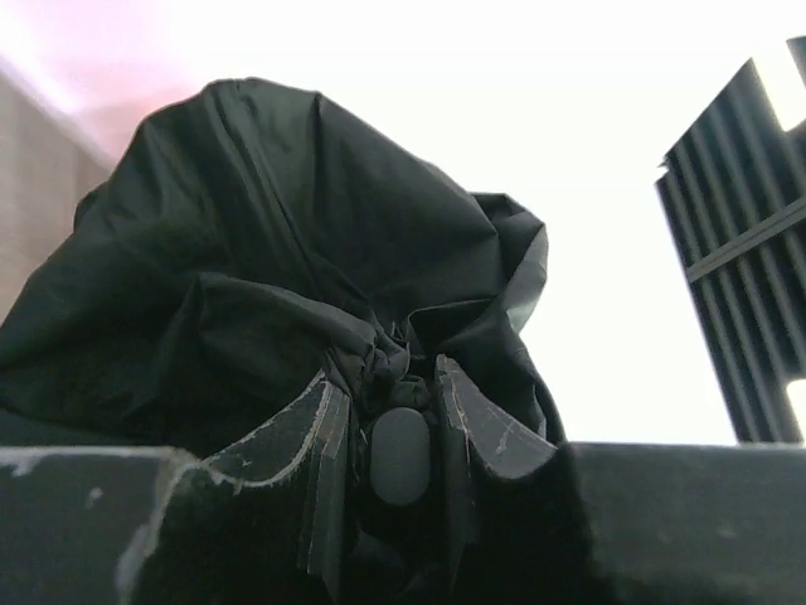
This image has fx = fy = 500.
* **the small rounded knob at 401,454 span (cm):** 2
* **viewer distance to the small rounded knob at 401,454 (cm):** 11
